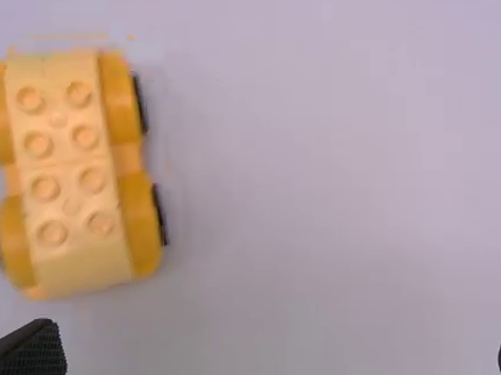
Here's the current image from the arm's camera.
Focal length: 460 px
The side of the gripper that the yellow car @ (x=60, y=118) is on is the left.
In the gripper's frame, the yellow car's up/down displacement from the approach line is 2.0 cm up.
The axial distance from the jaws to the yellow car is 8.4 cm.
